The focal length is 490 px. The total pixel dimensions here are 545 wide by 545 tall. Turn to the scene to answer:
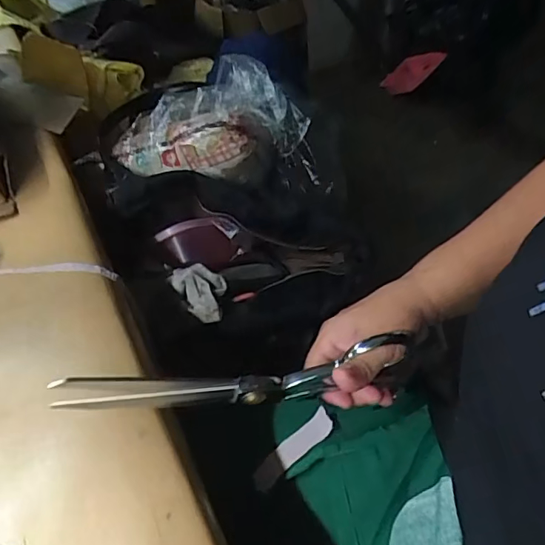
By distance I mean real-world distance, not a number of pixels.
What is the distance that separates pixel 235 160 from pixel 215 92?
0.261ft

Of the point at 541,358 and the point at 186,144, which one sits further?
the point at 186,144

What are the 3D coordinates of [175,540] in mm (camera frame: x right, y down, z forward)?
(-58, 160, 294)

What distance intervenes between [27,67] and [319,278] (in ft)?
1.742

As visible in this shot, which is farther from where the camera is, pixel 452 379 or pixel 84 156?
pixel 84 156

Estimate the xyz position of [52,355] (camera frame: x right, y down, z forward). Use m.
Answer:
(-0.169, 0.064, 0.378)

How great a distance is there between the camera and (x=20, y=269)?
0.434 meters

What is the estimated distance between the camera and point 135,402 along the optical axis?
1.039 ft

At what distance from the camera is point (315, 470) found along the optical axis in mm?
408

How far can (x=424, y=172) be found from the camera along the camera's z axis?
198.1 cm

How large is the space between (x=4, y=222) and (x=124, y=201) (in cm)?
13.3

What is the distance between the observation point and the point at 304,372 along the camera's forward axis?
1.102ft

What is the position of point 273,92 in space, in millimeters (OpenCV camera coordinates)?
(1, -209, 571)

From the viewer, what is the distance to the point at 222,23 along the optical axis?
223.9cm

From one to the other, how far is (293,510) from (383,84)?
1.991 metres

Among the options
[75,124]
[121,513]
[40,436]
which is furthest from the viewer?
[75,124]

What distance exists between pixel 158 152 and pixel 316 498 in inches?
16.19

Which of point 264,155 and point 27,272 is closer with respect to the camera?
point 27,272

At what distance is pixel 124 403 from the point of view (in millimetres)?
315

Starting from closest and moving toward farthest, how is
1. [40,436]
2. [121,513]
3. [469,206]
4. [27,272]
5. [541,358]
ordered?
[541,358], [121,513], [40,436], [27,272], [469,206]

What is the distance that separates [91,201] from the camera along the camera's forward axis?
0.552 meters

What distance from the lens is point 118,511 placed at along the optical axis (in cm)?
30.3

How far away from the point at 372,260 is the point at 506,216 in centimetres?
24.8
